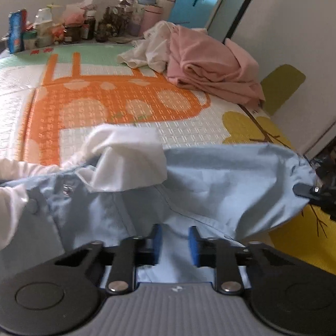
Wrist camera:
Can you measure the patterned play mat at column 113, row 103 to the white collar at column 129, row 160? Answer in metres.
0.186 metres.
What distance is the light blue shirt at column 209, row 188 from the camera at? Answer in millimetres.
225 millimetres.
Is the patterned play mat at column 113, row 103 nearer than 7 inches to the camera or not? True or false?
False.
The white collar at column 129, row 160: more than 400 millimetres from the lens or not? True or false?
False.
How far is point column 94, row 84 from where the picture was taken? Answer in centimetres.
34.2 centimetres.
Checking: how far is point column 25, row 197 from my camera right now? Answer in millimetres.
132 millimetres.
